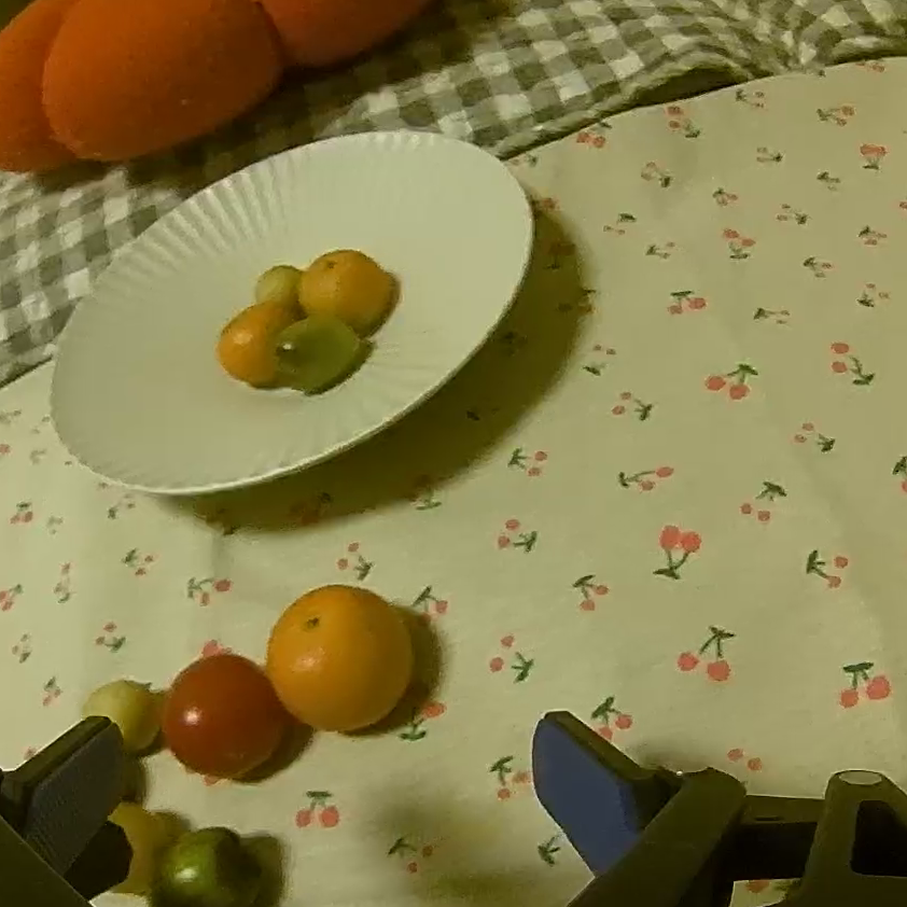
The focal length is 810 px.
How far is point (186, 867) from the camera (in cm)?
19.7
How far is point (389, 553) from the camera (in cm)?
25.5
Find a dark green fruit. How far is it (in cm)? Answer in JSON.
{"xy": [213, 879], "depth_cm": 19.4}
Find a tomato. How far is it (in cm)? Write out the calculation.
Position in the image: (222, 715)
Opposite edges: (186, 669), (257, 768)
Size in pixels = √((257 - 186)² + (768 - 669)²) = 122 px
Real size ≈ 3.5 cm
Depth = focal length · real size / size in pixels = 810 · 3.5 / 122 = 23.2 cm
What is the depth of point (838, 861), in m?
0.064
